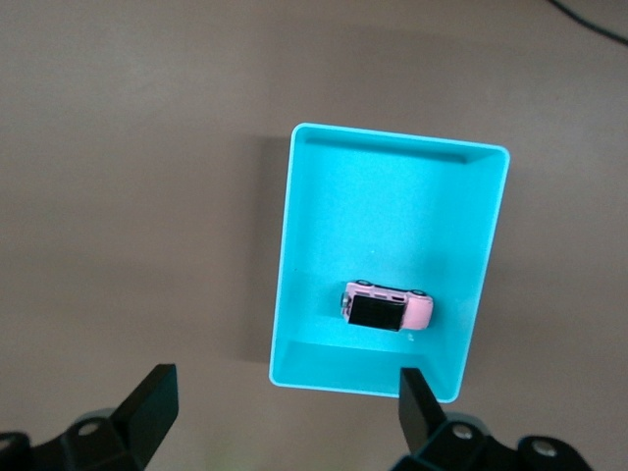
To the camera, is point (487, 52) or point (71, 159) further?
point (71, 159)

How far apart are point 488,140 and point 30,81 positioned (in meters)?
0.62

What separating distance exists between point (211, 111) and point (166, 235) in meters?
0.19

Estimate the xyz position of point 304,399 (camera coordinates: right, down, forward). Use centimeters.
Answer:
(-1.8, 25.4, 59.0)

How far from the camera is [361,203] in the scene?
52.7cm

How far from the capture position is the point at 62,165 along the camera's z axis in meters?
0.52

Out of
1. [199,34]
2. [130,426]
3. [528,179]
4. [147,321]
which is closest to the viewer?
[130,426]

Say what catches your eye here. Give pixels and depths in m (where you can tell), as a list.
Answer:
- pink jeep toy (386, 308): 0.500 m
- cyan bin (294, 227)

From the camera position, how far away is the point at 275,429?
0.60m

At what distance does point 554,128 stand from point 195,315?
22.38 inches

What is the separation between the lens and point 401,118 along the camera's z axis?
506 mm

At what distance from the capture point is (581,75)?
0.49 metres

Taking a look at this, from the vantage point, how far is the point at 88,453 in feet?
0.32

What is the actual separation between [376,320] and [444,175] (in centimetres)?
21.8

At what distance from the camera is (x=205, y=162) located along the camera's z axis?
0.52 m

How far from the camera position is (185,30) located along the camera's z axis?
48.7 centimetres

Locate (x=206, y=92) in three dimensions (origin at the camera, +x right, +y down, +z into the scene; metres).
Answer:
(-0.146, -0.192, 0.501)

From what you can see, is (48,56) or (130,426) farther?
(48,56)
